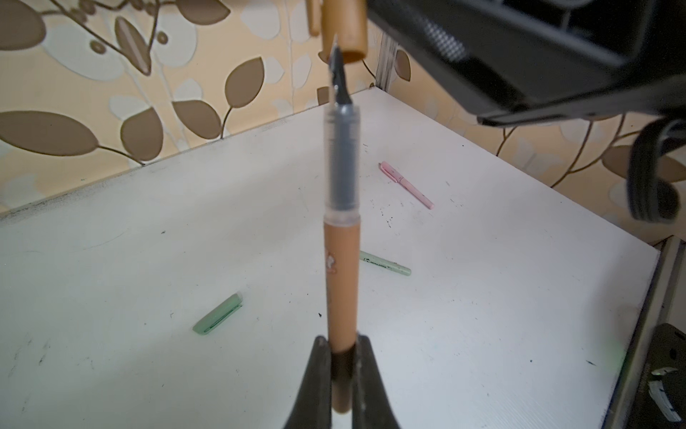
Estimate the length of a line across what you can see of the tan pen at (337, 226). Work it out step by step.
Actual size ≈ 1.1 cm
Edge pixels: (324, 226), (359, 226)
Size in the image = 359 - 324 = 35 px
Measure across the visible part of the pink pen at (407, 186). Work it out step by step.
Actual size ≈ 13.6 cm
Edge pixels: (380, 163), (432, 208)
Size in the image = √((432 - 380)² + (208 - 163)²) = 69 px
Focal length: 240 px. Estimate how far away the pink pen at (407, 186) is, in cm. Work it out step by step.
Distance = focal length · actual size / size in the image = 240 · 13.6 / 69 = 47.3 cm
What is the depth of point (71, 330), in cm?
28.5
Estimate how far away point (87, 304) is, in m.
0.304
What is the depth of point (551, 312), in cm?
33.0
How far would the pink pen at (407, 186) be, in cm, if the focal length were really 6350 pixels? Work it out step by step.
Distance = focal length · actual size / size in the image = 6350 · 13.6 / 69 = 1251.6 cm
